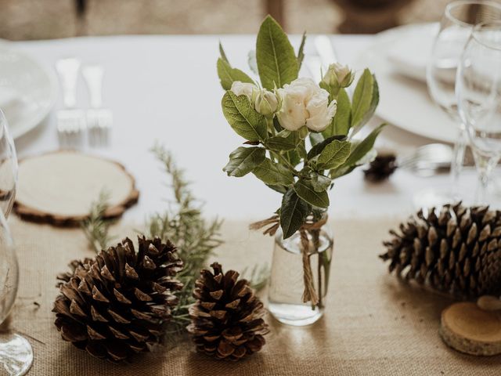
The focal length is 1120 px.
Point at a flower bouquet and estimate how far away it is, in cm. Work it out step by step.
Position in the image: (297, 157)
Edges: (268, 16), (304, 323)
Size in pixels = √((304 - 268)² + (323 - 16)²) = 309 px
True size ≈ 21.4 cm
Depth = focal length · true size / size in pixels = 1120 · 21.4 / 309 = 77.6 cm
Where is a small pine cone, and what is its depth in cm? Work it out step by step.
Position in the image: (120, 299)
Edges: (65, 340), (176, 251)
Size in pixels = √((176 - 65)² + (340 - 251)²) = 142 px
True size ≈ 9.9 cm
Depth = focal length · true size / size in pixels = 1120 · 9.9 / 142 = 78.1 cm
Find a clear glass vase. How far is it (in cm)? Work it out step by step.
Position in the image: (296, 276)
Edges: (289, 323), (310, 230)
Size in pixels = √((310 - 289)² + (323 - 230)²) = 95 px
True size ≈ 7.1 cm
Depth = focal length · true size / size in pixels = 1120 · 7.1 / 95 = 83.7 cm
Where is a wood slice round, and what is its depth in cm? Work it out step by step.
Position in the image: (70, 188)
Edges: (17, 189), (135, 185)
Size in pixels = √((135 - 17)² + (189 - 185)²) = 118 px
True size ≈ 10.2 cm
Depth = focal length · true size / size in pixels = 1120 · 10.2 / 118 = 96.8 cm
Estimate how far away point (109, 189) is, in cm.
97.6
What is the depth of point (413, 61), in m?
1.144
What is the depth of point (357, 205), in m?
0.985
